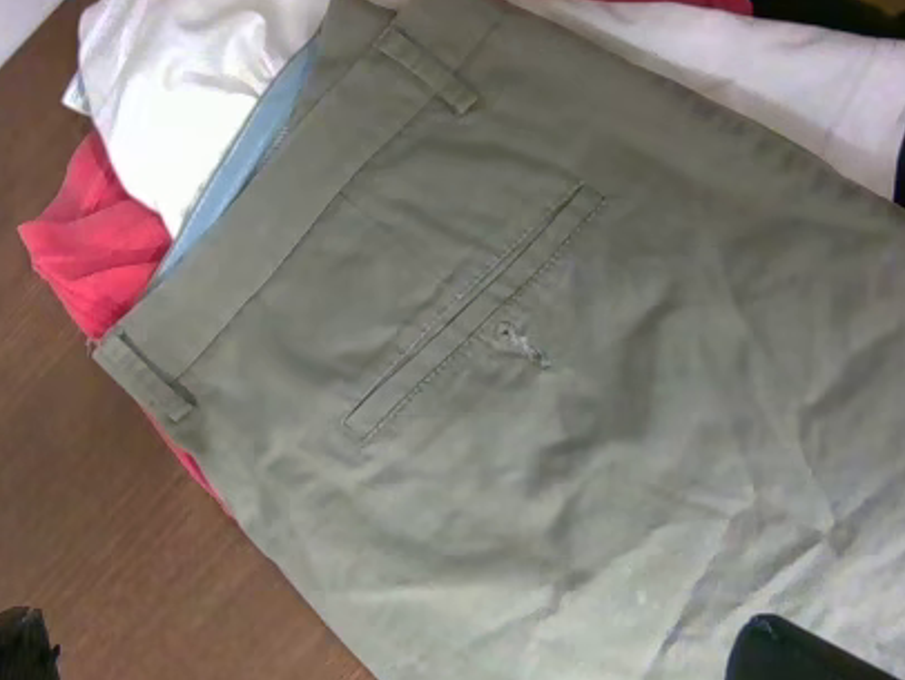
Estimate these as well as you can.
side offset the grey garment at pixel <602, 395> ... Right by 7.7 cm
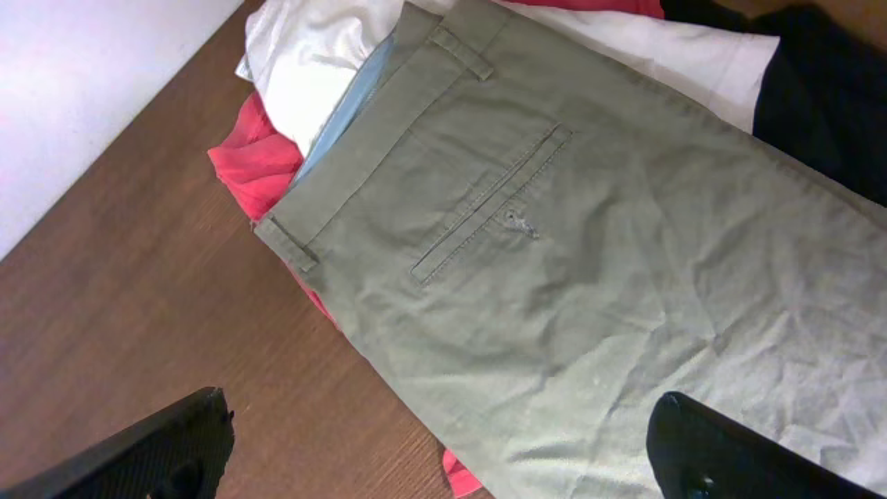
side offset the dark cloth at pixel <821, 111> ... Right by 22.9 cm
